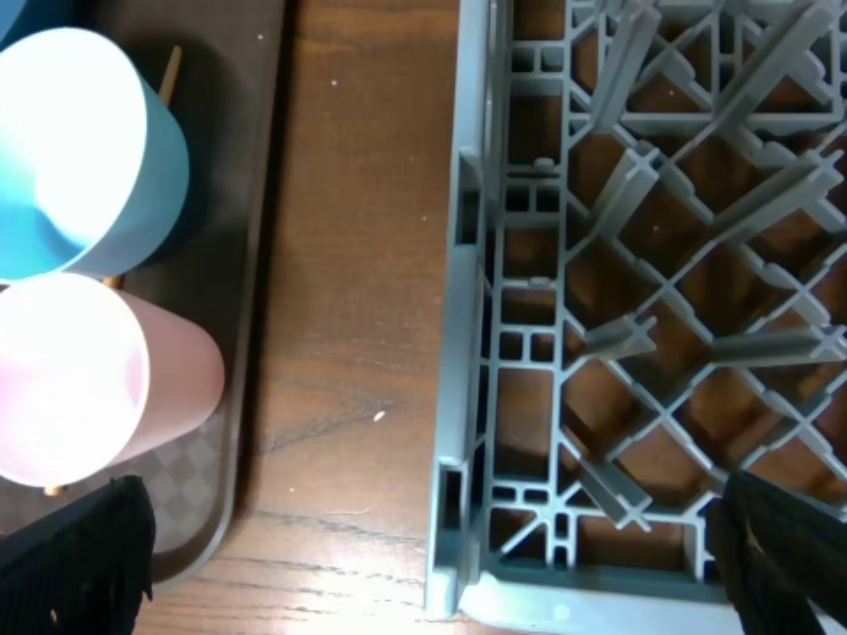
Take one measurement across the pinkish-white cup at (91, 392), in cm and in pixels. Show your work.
Physical size ≈ 7.2 cm
Opposite edges: (40, 277), (121, 461)
Size in pixels = √((121 − 40)² + (461 − 277)²) = 201 px
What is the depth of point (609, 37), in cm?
26.5
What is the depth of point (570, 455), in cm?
25.3
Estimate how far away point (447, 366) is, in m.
0.171
